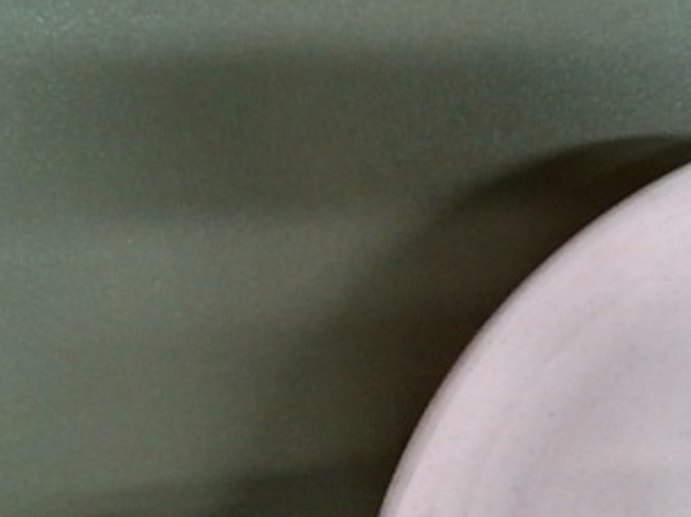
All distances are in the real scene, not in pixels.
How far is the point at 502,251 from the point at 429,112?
32mm

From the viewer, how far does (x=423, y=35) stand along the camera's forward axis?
0.170 metres

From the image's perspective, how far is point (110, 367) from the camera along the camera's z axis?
0.172 metres

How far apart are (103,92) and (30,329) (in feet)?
0.149

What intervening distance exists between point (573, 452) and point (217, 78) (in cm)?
10.4

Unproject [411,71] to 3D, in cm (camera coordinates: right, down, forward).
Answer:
(1.3, -3.6, 17.1)

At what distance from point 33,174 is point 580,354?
110 millimetres

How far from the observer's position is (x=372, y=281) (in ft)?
0.581

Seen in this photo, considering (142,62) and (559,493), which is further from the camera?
(559,493)

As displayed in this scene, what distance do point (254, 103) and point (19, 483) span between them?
0.085 metres

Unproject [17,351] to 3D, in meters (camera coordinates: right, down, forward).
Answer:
(-0.060, 0.017, 0.169)

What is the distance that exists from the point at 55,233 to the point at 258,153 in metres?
0.039

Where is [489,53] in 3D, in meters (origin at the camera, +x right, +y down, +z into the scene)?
(0.028, -0.040, 0.173)

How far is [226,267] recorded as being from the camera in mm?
172

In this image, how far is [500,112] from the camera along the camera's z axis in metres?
0.175

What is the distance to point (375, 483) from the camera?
0.185 metres

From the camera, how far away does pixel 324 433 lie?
0.595 ft

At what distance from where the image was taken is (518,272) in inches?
7.15

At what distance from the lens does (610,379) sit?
0.596 feet
